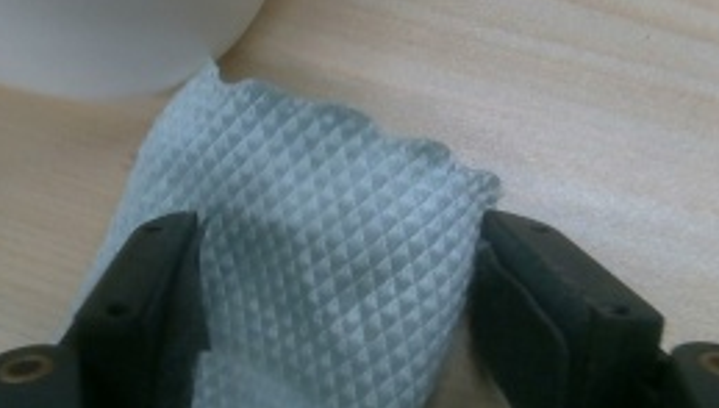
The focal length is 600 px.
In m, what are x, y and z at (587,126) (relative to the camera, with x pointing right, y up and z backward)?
(0.042, 0.014, -0.118)

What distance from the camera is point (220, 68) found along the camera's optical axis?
0.399 feet

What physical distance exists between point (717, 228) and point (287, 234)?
77 millimetres

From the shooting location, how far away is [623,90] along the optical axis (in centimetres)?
11.9

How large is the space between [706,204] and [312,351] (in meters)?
0.076

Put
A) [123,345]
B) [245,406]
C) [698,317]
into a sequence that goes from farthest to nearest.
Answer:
1. [698,317]
2. [245,406]
3. [123,345]

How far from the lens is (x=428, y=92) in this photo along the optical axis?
0.120 m

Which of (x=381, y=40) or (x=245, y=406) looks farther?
(x=381, y=40)

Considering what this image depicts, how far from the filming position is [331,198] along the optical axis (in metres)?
0.091

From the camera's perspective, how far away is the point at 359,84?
0.396ft

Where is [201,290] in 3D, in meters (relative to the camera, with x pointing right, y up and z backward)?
(-0.025, -0.013, -0.091)

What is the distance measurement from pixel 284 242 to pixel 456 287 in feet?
0.087

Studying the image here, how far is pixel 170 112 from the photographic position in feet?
0.353

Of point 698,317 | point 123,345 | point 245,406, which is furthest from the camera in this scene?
point 698,317

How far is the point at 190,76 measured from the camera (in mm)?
119

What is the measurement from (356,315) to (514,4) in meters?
0.072

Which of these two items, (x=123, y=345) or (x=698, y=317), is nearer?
(x=123, y=345)

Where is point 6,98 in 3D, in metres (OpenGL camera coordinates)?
(-0.077, 0.023, -0.123)

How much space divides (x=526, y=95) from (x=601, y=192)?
0.023 meters

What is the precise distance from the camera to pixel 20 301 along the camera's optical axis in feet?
0.378

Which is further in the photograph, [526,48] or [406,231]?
[526,48]

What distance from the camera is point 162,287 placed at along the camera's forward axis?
0.237 ft

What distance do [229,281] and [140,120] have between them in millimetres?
48
